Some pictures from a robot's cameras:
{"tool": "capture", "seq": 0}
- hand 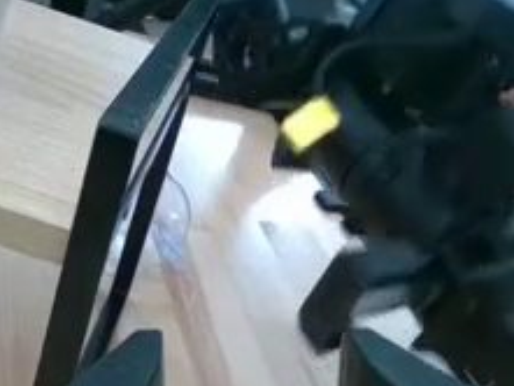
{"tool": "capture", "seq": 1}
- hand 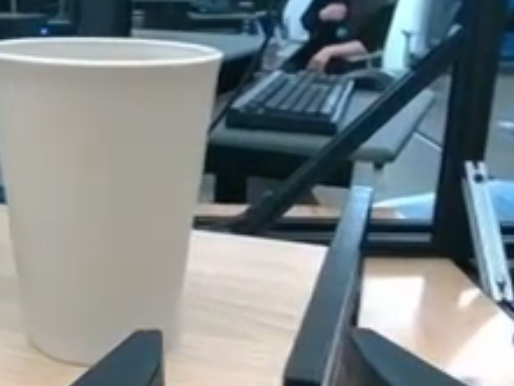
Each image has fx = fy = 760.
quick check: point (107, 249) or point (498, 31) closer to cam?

point (107, 249)

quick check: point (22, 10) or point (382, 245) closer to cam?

The closer one is point (382, 245).

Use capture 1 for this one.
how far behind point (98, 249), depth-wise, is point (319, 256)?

Estimated 5.3 in.

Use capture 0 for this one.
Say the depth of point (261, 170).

Somewhere near 26.9 in.

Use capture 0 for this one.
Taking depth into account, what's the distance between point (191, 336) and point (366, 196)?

It comes to 5.1 in.

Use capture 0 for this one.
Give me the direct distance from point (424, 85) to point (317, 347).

5.4 in or so.

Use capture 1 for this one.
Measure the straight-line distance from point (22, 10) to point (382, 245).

28.2 in or so.

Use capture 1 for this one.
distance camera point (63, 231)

Maybe 9.4 in.

